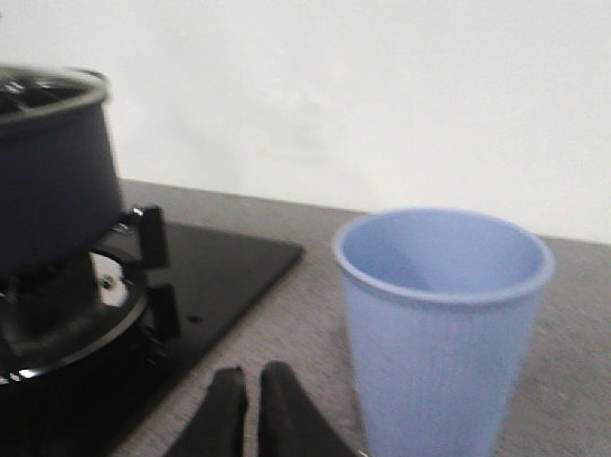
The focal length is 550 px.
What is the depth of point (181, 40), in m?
0.543
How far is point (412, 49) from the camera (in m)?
0.451
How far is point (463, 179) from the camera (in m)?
0.474
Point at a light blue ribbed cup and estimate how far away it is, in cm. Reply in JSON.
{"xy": [443, 284], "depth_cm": 24.6}
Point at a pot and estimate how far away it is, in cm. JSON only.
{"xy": [8, 189], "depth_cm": 29.1}
